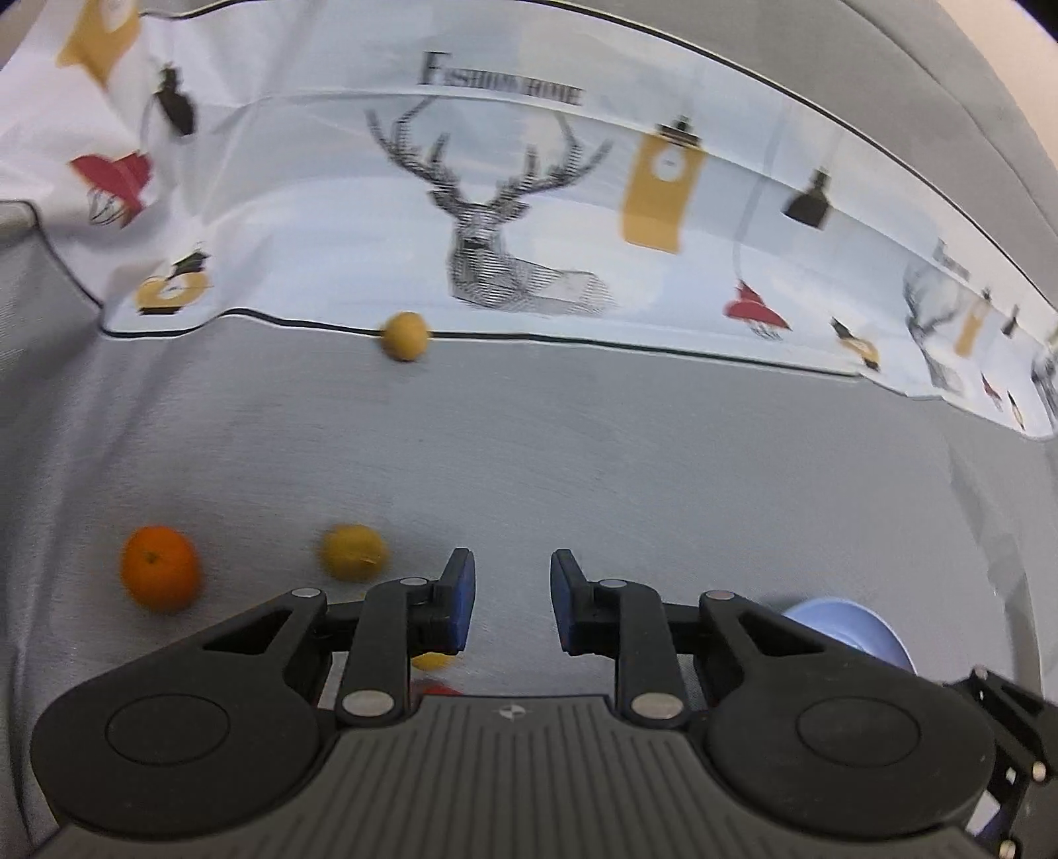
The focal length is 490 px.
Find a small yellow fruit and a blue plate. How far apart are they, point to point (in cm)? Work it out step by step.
Small yellow fruit: pixel (354, 553), depth ≈ 19.7 cm
Blue plate: pixel (839, 618), depth ≈ 24.3 cm
Gap across the image ≈ 27.6 cm
Depth gap = 24.3 - 19.7 = 4.6 cm
Distance = √(gap across the image² + depth gap²) = √(27.6² + 4.6²) = 28.0 cm
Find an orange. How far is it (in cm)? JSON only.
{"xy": [159, 559], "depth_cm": 16.2}
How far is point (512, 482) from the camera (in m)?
0.261
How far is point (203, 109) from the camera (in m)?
0.237
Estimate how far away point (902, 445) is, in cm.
37.6
